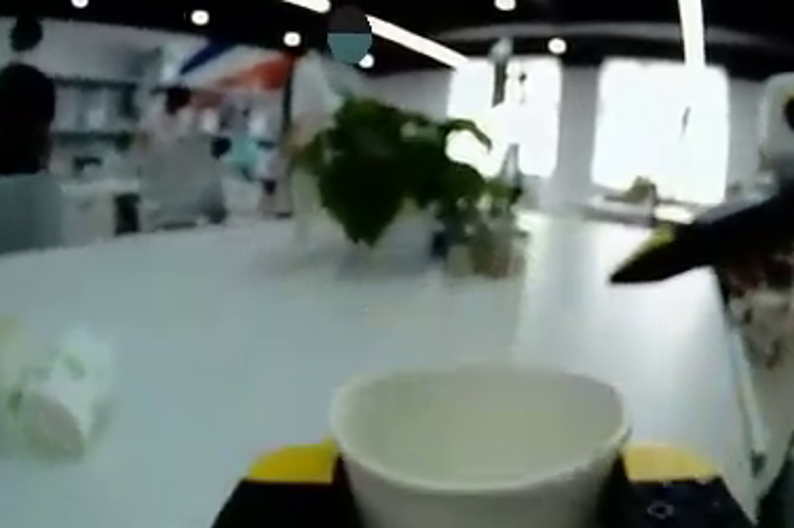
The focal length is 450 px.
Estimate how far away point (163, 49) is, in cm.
400.7
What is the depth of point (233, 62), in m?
4.882
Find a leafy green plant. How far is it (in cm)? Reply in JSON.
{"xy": [376, 161], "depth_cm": 67.8}
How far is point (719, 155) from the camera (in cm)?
475.6
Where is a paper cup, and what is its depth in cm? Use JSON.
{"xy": [476, 463], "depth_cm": 12.4}
